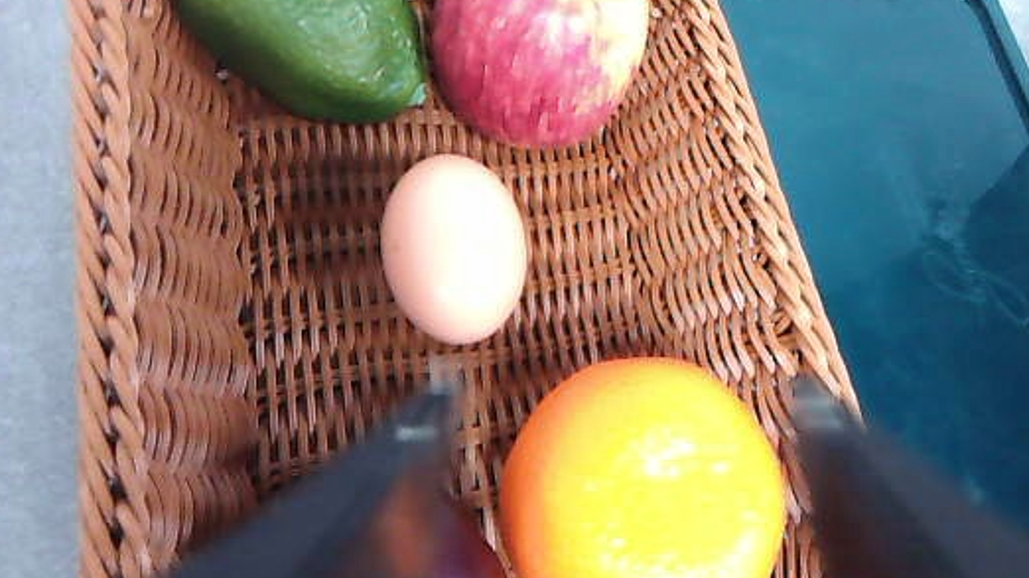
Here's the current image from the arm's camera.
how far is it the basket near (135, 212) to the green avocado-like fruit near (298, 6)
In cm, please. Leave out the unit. 7.6
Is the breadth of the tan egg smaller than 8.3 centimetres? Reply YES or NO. YES
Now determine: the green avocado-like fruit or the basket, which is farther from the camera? green avocado-like fruit
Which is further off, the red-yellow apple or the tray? tray
